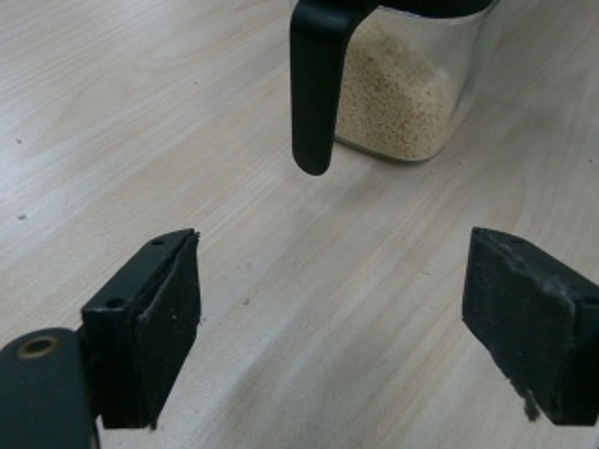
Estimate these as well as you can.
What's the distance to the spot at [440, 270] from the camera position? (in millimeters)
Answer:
Roughly 146 millimeters.
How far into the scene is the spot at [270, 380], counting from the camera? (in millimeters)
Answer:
Maybe 127 millimeters.
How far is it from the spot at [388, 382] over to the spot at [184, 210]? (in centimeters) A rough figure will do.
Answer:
It comes to 10 centimeters.
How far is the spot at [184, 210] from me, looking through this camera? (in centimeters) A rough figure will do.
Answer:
Depth: 17 centimeters.
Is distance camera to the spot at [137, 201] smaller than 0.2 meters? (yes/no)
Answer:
yes
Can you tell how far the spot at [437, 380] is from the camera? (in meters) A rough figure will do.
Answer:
Close to 0.12 meters.
